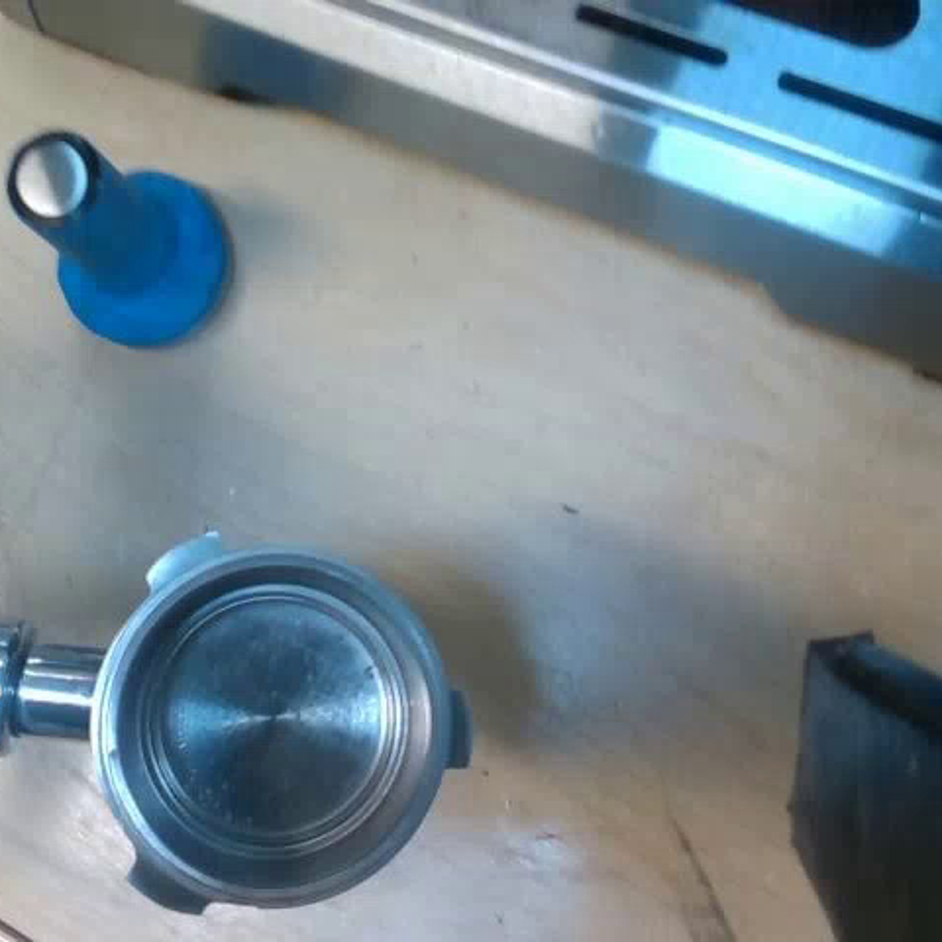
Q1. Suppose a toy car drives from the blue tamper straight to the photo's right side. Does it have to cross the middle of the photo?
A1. yes

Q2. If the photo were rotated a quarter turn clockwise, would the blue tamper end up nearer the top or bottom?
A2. top

